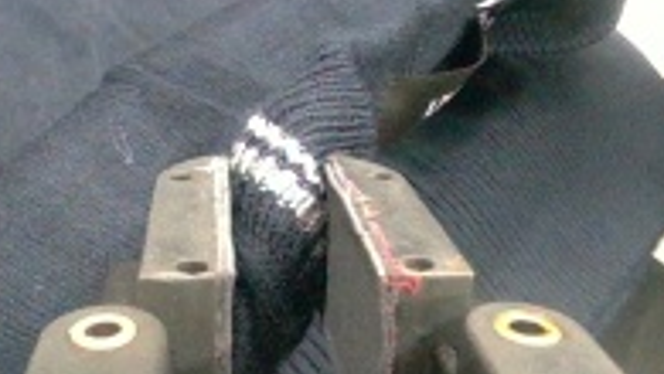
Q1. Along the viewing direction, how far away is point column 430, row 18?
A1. 175 mm

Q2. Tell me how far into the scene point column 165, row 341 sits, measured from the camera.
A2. 74 mm

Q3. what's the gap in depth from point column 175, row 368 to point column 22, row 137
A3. 111 mm

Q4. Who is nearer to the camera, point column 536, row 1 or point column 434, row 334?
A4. Point column 434, row 334

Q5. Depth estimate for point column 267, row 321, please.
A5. 107 mm

